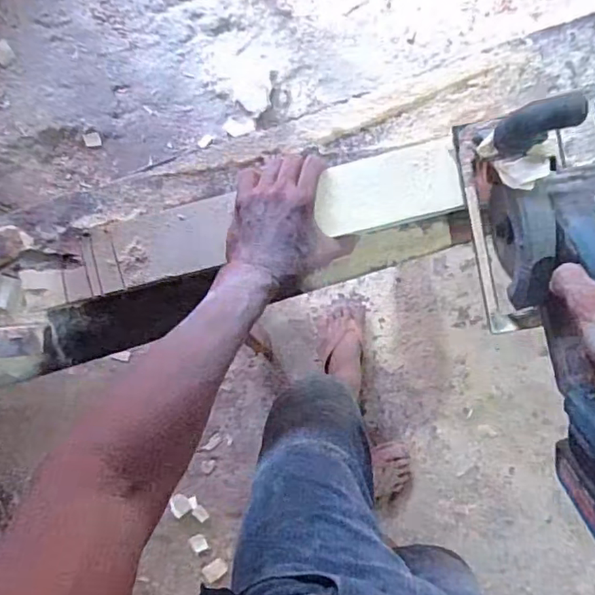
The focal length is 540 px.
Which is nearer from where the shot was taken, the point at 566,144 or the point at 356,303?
the point at 566,144

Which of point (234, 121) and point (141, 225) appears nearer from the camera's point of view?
point (141, 225)

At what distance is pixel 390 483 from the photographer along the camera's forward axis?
1324mm

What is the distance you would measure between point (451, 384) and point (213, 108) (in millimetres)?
902

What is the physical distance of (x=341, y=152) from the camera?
679mm

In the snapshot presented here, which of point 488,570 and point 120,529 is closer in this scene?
point 120,529

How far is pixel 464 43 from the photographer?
4.349 ft

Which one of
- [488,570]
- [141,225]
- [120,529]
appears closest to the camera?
[120,529]

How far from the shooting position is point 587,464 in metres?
0.448

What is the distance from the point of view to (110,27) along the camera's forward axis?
1379mm

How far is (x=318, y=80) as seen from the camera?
1.341 metres

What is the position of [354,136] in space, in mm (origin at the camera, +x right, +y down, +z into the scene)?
(71, -199, 674)

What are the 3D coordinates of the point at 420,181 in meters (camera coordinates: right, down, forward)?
(0.136, -0.129, 0.600)

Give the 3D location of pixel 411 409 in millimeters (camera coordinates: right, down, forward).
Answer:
(280, 275, 1336)

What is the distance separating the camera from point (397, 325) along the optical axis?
134.8 centimetres

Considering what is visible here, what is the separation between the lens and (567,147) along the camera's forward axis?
2.166 feet

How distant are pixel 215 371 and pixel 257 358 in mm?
881

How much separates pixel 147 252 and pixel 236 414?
81.4 cm

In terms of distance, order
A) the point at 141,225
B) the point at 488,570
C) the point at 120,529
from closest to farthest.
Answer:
1. the point at 120,529
2. the point at 141,225
3. the point at 488,570

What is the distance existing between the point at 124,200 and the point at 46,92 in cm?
90.7

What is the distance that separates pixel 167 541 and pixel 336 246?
3.511 ft

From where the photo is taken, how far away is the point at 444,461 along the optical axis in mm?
1331

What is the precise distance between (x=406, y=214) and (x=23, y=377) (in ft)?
1.711
